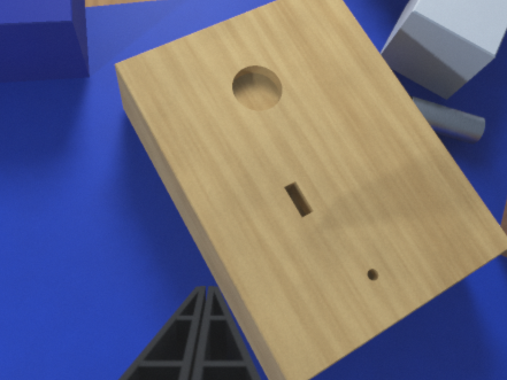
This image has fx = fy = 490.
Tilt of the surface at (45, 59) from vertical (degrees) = 0
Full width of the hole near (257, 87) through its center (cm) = 2.1
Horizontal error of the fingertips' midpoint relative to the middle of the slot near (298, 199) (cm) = 5.4
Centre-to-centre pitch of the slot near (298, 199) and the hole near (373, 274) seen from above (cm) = 4.0
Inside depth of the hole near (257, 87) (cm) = 0.6
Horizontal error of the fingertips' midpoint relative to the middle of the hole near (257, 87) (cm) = 9.0
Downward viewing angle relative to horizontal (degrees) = 71
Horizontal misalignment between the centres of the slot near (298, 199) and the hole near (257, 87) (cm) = 5.0
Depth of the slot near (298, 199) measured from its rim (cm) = 0.9
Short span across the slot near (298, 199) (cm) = 0.5
